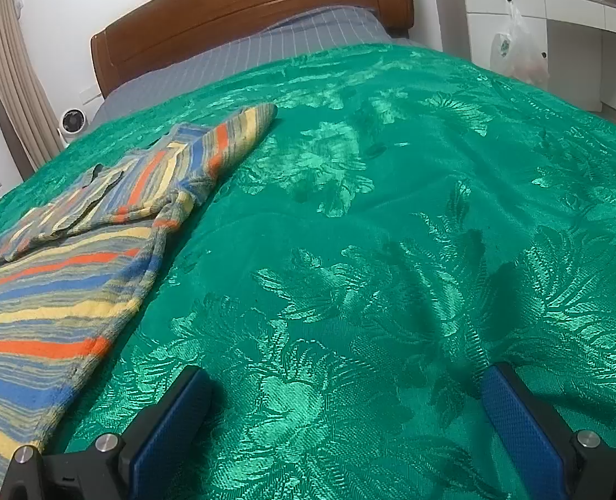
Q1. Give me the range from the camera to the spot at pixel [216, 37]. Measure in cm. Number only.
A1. 148.5

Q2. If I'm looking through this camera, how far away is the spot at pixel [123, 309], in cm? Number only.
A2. 14.7

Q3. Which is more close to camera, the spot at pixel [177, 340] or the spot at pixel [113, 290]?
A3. spot at pixel [177, 340]

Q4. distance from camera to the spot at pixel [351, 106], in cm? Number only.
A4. 30.2

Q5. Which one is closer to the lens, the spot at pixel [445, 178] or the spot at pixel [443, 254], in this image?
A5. spot at pixel [443, 254]

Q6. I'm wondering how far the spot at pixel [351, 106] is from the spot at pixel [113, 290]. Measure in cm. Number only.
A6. 25.5

